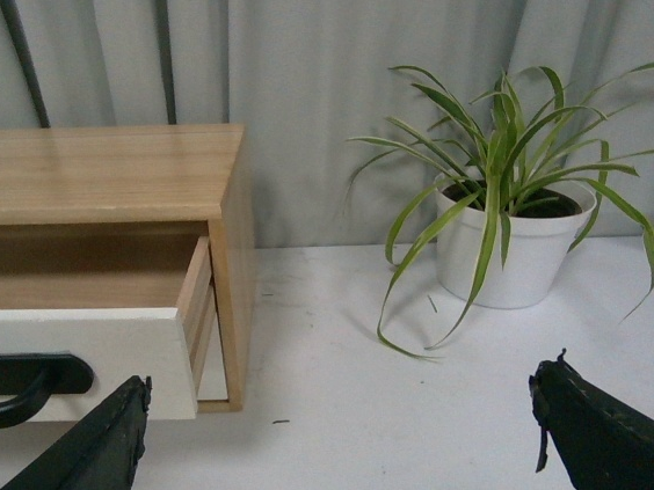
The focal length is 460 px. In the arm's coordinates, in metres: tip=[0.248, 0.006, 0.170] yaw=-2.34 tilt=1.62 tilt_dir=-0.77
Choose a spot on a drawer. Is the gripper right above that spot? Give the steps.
Drawer: pixel (64, 344)
Going straight down, the gripper lands: below the picture
Error right in the picture ≈ -0.123 m
Error up in the picture ≈ 0.115 m
Picture right, in the arm's axes = (cos(yaw), sin(yaw)) = (cos(-2.34), sin(-2.34)) = (-0.696, -0.718)
Picture up, in the arm's axes = (-sin(yaw), cos(yaw)) = (0.718, -0.696)
Move = error right × picture right + error up × picture up = -0.123 × (-0.696, -0.718) + 0.115 × (0.718, -0.696) = (0.168, 0.008) m
Target = tip + move = (0.248, 0.006) + (0.168, 0.008) = (0.416, 0.014) m
Length of the move = √(0.168² + 0.008²) = 0.168 m
Lined up (within 0.02 m)? 0.168 ≥ 0.02, so no
